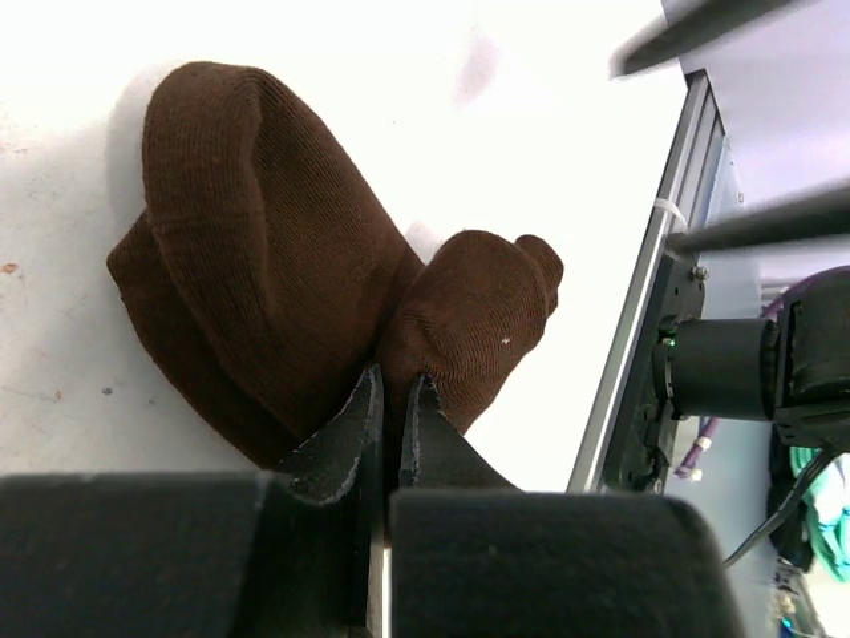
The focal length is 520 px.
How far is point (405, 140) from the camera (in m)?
0.188
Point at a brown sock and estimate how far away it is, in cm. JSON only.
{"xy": [264, 266], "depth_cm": 12.0}
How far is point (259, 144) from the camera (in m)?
0.126
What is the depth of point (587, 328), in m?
0.287
